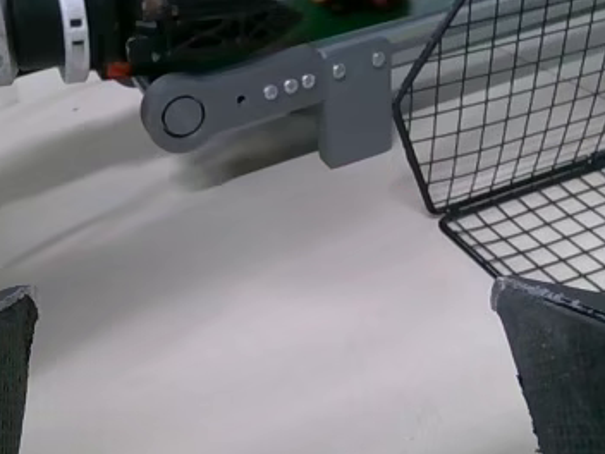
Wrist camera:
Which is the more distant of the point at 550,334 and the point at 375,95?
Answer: The point at 375,95
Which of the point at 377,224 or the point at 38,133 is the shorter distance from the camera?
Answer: The point at 377,224
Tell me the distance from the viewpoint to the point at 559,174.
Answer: 35.6 cm
